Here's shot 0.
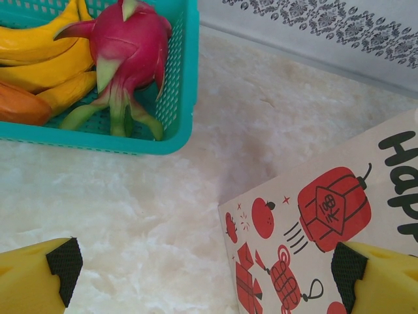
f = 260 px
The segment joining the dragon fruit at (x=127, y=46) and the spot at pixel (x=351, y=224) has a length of 275 mm.
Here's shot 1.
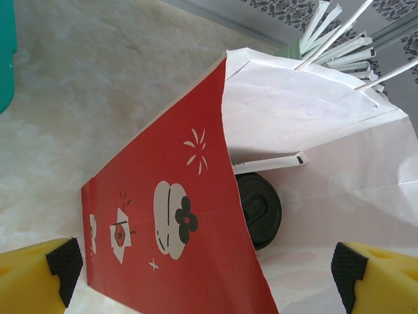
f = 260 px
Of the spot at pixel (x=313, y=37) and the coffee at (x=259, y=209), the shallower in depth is the coffee at (x=259, y=209).
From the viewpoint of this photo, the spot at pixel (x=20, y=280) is 66 mm away.
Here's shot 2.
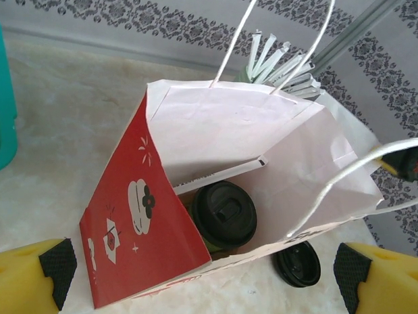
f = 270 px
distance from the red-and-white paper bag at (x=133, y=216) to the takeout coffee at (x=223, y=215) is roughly 145 mm
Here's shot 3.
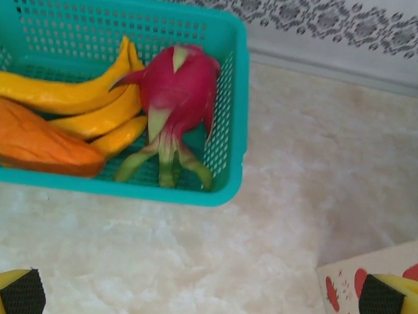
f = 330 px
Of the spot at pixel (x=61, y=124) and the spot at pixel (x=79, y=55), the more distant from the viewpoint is the spot at pixel (x=79, y=55).
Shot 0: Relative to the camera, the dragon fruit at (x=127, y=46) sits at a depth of 287 mm.
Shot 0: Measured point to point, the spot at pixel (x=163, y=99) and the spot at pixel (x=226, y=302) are 264 mm apart.
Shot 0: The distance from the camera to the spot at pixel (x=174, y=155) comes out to 359 mm.
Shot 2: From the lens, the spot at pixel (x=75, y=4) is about 454 mm away.
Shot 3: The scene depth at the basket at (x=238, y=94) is 368 mm.
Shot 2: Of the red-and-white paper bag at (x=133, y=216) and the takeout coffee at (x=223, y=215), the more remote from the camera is the takeout coffee.
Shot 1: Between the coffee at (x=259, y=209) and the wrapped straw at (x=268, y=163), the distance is 52 mm.
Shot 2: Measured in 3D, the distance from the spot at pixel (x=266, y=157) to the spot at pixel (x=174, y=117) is 174 mm.
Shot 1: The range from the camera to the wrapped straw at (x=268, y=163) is 290 mm.
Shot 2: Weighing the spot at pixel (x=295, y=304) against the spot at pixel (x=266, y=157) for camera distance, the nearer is the spot at pixel (x=266, y=157).
